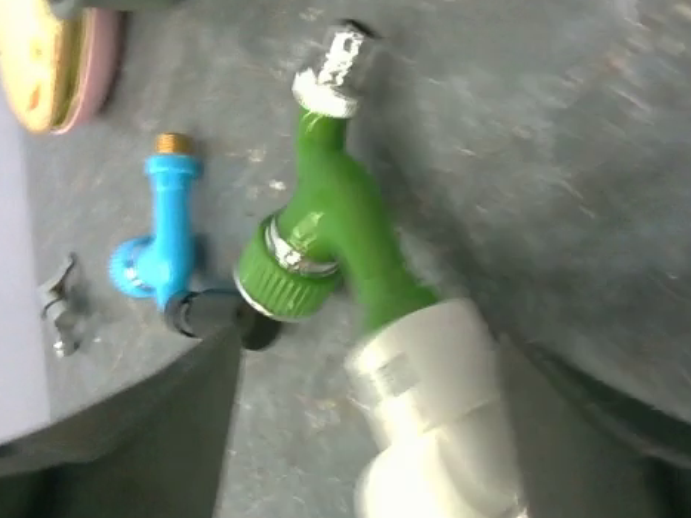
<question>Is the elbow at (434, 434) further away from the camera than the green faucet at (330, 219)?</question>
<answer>No</answer>
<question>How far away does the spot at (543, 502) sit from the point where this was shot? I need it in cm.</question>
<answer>10.6 centimeters</answer>
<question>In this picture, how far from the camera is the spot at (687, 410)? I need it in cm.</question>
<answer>13.2 centimeters</answer>
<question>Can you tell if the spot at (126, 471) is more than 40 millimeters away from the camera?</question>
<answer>Yes</answer>
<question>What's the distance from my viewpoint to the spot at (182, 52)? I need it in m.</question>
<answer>0.348 meters</answer>
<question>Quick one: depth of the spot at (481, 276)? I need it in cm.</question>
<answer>17.9 centimeters</answer>
